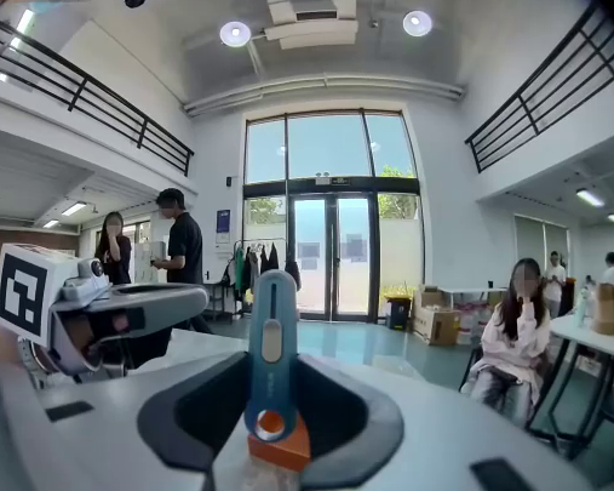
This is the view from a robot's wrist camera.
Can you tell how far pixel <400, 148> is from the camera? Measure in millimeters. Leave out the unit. 3426
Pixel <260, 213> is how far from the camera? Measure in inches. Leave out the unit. 136.0
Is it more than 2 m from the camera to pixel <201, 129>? Yep.
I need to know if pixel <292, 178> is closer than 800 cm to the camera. Yep.
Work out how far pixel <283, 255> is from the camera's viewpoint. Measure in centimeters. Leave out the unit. 330.3
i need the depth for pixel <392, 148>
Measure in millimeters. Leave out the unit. 3435
